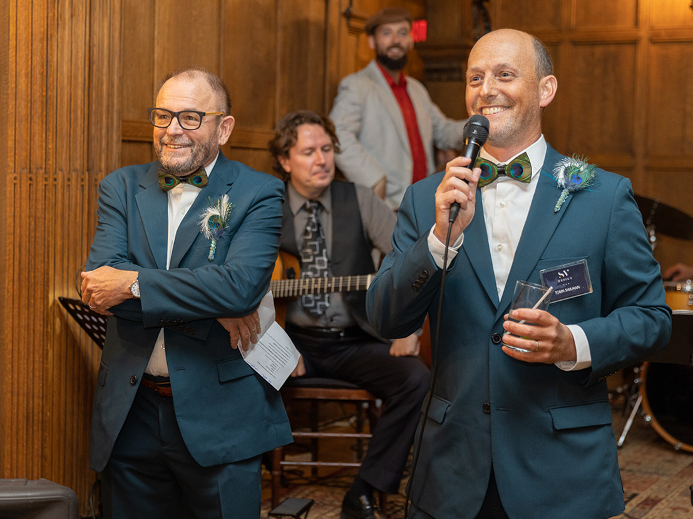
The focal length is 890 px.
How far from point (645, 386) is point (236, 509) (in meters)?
3.29

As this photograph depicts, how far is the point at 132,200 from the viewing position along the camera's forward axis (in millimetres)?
2529

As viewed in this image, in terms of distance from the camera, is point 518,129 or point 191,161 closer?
point 518,129

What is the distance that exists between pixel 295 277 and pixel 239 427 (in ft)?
5.24

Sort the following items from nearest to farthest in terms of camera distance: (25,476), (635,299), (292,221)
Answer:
(635,299) → (25,476) → (292,221)

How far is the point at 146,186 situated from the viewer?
2538 millimetres

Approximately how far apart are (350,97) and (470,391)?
322cm

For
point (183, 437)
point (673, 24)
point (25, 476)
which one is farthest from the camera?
point (673, 24)

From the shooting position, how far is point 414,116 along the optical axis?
5.33 meters

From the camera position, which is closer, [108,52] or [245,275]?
[245,275]

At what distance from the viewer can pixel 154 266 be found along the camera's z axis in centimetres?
247

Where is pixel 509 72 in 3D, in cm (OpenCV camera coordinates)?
(36, -41, 195)

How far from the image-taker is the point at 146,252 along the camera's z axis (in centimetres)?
248

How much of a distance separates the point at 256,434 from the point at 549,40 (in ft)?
17.3

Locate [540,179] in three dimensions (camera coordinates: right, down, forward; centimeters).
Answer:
(42, -17, 195)

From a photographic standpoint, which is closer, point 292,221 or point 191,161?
point 191,161

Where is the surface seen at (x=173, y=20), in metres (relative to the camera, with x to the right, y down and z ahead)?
(-0.77, -1.07, 3.94)

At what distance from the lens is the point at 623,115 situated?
674cm

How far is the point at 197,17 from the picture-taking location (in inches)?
161

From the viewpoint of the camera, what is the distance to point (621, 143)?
6753 millimetres

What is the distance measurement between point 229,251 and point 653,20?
521 centimetres

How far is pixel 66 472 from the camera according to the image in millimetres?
3380

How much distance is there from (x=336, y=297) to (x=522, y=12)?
12.7 feet
